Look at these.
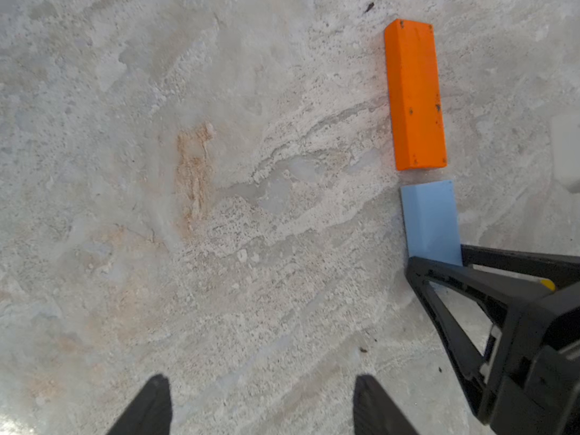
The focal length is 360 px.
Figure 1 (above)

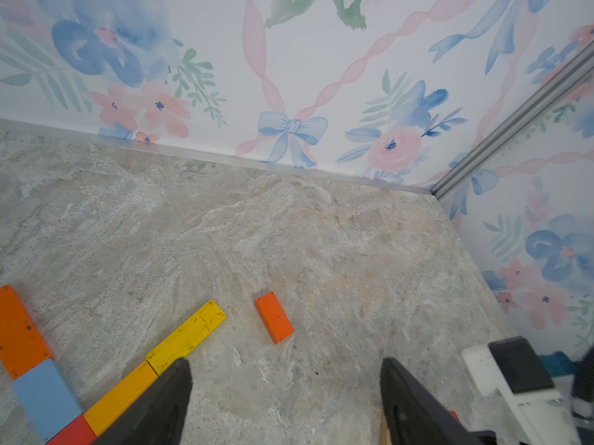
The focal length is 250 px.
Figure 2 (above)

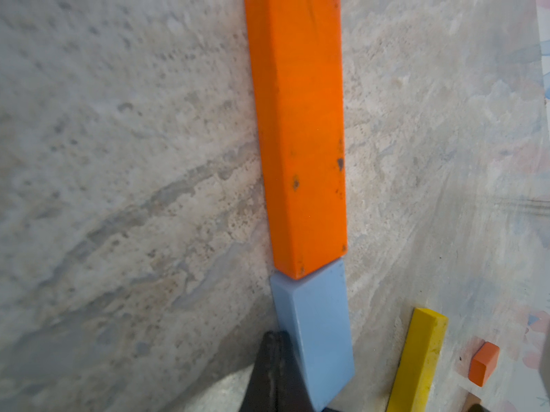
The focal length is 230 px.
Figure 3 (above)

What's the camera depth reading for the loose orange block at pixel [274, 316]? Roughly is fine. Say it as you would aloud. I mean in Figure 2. thirty-four centimetres
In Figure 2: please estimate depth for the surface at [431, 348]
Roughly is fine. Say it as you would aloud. forty-three centimetres
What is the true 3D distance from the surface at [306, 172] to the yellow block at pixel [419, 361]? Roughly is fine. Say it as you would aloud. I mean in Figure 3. seventeen centimetres
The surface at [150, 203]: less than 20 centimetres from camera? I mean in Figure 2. nope
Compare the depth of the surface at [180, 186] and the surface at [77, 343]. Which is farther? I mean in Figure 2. the surface at [180, 186]
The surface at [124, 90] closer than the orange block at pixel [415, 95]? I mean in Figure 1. yep
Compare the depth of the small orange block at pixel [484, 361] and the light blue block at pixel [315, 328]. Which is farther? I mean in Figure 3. the small orange block
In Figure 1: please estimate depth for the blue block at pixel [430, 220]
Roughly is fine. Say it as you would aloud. twenty-two centimetres
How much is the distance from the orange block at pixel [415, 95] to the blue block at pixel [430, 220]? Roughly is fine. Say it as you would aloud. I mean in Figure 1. seven centimetres
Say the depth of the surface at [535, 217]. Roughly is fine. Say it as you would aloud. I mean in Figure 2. fifty-eight centimetres
